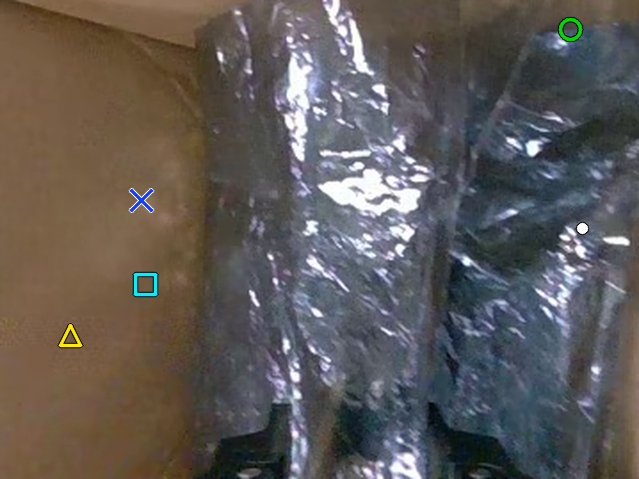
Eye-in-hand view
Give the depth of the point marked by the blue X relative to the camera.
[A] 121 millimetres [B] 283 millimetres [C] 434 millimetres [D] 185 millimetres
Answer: [B]
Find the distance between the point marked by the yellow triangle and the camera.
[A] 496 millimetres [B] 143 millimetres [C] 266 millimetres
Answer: [C]
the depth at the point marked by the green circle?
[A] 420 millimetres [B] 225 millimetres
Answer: [B]
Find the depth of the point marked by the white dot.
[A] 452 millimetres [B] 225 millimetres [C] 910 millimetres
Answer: [B]
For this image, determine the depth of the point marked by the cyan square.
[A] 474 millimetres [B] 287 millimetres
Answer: [B]
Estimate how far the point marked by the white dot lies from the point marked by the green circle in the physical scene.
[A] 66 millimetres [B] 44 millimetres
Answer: [A]
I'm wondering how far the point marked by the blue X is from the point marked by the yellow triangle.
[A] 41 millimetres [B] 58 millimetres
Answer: [B]
